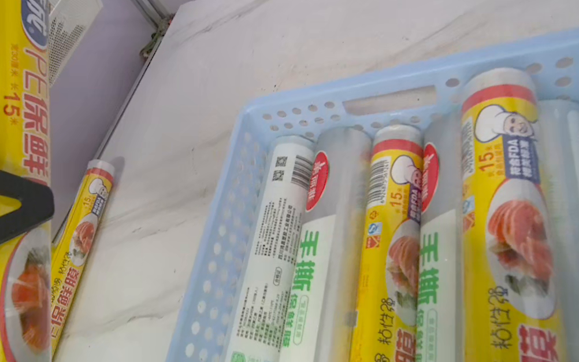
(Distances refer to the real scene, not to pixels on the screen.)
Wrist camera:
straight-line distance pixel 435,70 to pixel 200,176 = 11.1 in
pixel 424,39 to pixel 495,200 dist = 9.6 in
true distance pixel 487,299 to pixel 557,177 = 3.8 in
